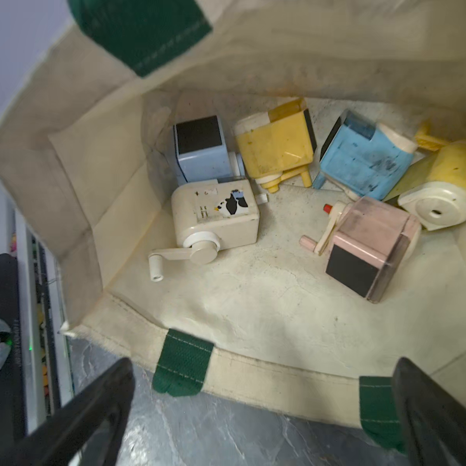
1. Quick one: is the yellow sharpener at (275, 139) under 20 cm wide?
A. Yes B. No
A
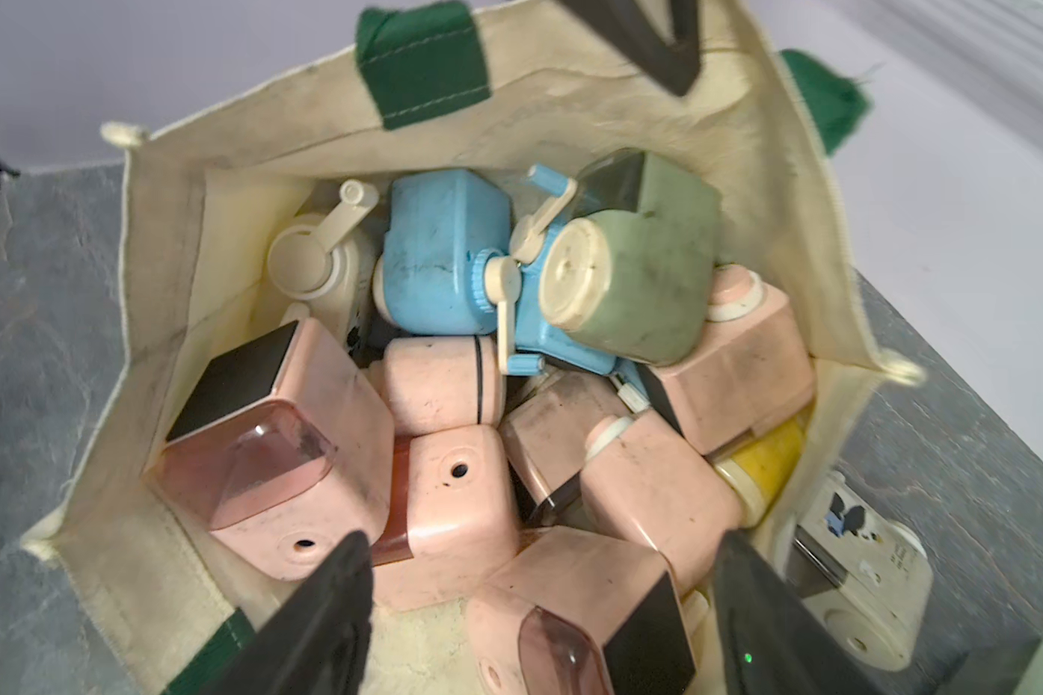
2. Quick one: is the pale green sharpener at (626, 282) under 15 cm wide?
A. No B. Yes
B
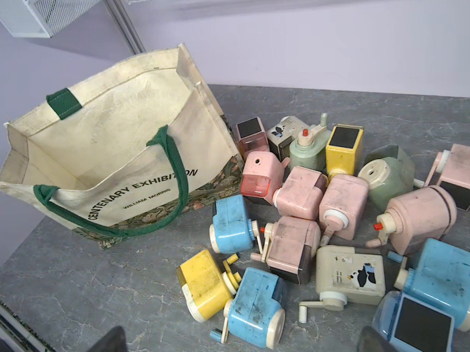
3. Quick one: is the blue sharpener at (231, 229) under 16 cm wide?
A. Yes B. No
A
